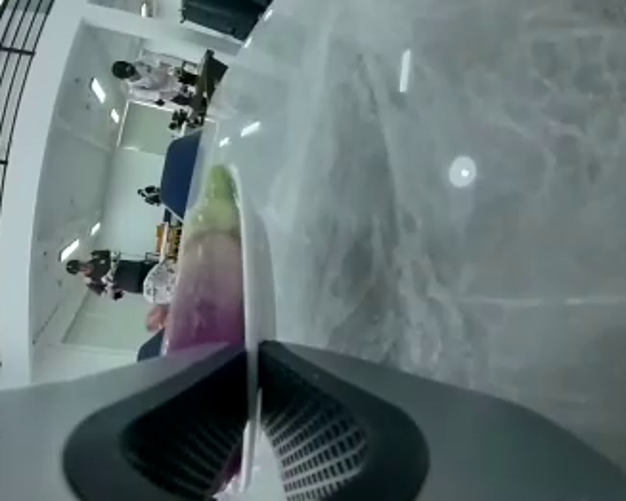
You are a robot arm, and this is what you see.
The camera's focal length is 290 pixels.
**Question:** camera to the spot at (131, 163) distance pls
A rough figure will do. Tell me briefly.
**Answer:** About 4854 mm.

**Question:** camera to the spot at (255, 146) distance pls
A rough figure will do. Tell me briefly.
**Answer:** About 332 mm.

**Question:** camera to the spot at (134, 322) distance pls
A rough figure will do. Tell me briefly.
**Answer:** About 4499 mm.

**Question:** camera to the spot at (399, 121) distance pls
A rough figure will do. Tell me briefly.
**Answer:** About 143 mm.

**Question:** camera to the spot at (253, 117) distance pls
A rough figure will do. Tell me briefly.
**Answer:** About 358 mm.

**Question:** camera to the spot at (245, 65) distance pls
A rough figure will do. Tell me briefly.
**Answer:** About 445 mm.

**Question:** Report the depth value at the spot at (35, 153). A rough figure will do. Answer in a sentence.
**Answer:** It's about 2460 mm away.

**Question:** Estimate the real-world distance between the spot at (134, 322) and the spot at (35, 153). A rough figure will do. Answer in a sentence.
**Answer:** It comes to 3228 mm.

